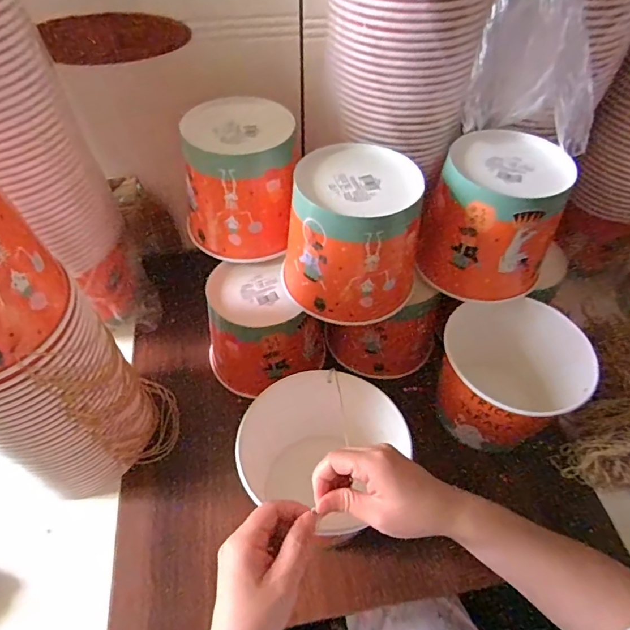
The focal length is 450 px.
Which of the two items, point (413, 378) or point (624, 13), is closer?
point (624, 13)

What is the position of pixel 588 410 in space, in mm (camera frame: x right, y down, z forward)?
(368, 130, 588)

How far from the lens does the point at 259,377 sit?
57.7 centimetres

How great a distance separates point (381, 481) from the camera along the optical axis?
32.2 cm

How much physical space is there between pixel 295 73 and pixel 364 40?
0.621ft

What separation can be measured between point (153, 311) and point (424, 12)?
1.683ft

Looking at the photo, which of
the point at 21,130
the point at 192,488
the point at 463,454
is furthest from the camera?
the point at 463,454

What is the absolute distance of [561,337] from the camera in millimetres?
541

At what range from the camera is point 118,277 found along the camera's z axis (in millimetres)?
633

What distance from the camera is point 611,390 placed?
59.3cm

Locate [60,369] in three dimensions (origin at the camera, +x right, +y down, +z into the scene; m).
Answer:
(-0.218, 0.048, 0.382)

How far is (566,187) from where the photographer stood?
18.17 inches

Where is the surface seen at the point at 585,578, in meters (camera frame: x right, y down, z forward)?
(0.203, 0.199, 0.320)

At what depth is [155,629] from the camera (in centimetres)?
42.4

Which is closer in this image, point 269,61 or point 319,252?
point 319,252

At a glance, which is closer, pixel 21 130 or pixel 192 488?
pixel 21 130

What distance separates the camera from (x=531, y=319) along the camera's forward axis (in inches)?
22.43

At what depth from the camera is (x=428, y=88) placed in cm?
48.0

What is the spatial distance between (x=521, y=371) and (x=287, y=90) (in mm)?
504

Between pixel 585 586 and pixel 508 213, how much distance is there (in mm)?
338

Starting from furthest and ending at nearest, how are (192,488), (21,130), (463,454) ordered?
(463,454) → (192,488) → (21,130)

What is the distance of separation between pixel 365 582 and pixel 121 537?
0.28m

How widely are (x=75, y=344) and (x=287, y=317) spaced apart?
0.22 m
